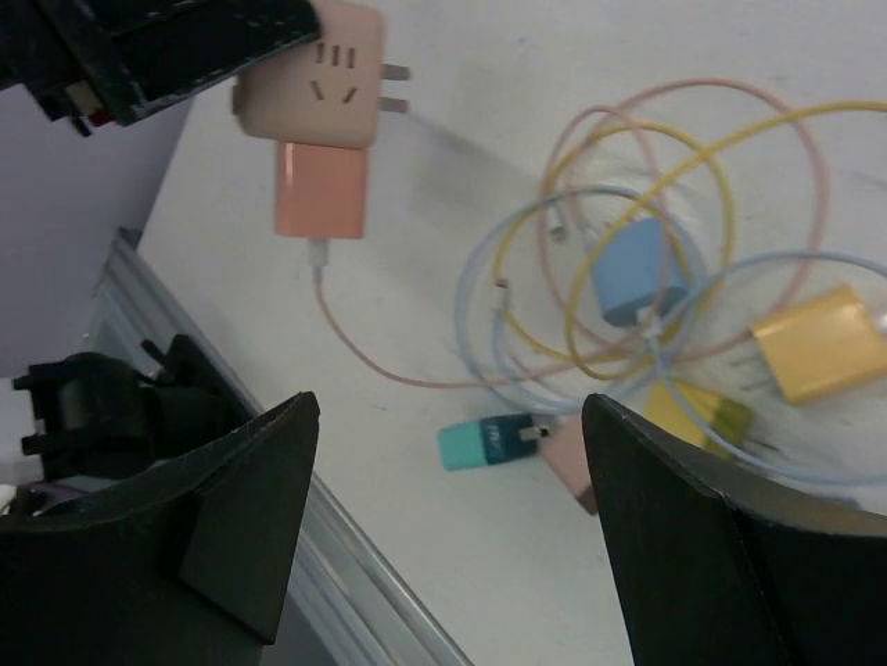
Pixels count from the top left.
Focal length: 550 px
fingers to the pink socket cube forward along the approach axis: 14.0 cm
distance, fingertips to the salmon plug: 14.1 cm
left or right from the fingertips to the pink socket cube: left
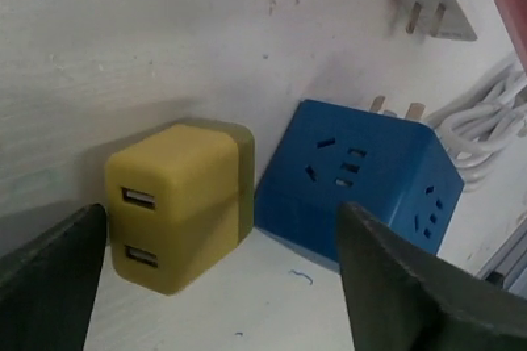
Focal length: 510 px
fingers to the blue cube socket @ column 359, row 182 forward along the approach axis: 2.8 cm
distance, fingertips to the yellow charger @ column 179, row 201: 1.7 cm
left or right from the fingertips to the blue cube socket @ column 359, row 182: right
